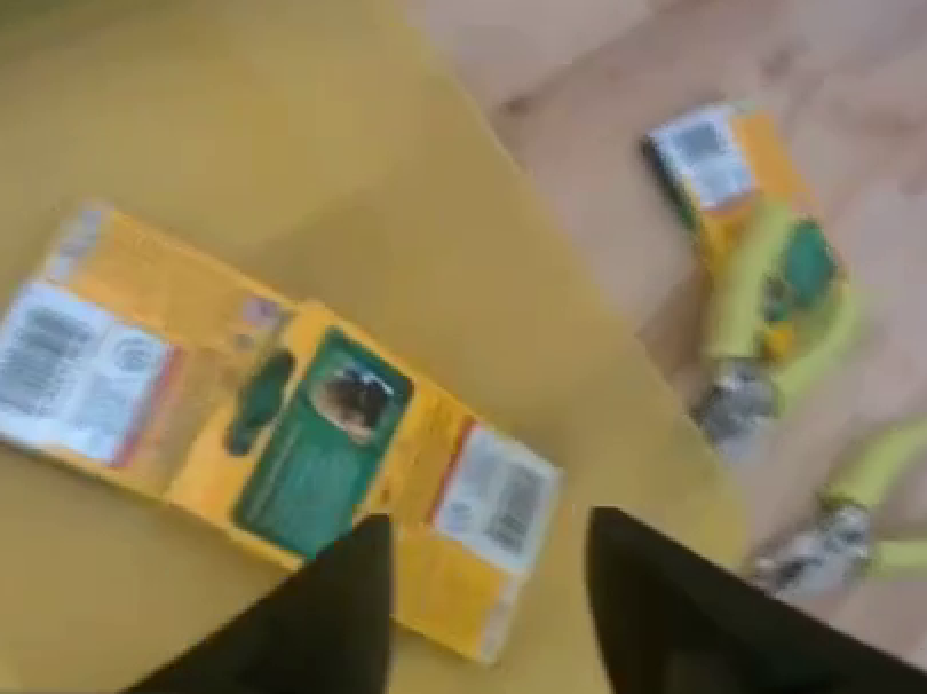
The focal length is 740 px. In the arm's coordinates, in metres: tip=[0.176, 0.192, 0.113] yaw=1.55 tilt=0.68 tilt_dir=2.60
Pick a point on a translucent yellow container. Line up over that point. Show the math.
Translucent yellow container: at (255, 113)
Going straight down, the gripper lands at: (307, 563)
Offset right in the picture ≈ -0.024 m
Offset up in the picture ≈ 0.148 m
Picture right, in the arm's axes = (cos(yaw), sin(yaw)) = (cos(1.55), sin(1.55)) = (0.021, 1.000)
Picture up, in the arm's axes = (-sin(yaw), cos(yaw)) = (-1.000, 0.021)
Move = offset right · picture right + offset up · picture up = -0.024 · (0.021, 1.000) + 0.148 · (-1.000, 0.021) = (-0.149, -0.021) m
Goal = tip + move = (0.176, 0.192) + (-0.149, -0.021) = (0.027, 0.171) m
Distance to move = √((-0.149)² + (-0.021)²) = 0.150 m
Lined up to begin with (within 0.02 m)? 0.150 ≥ 0.02, so no
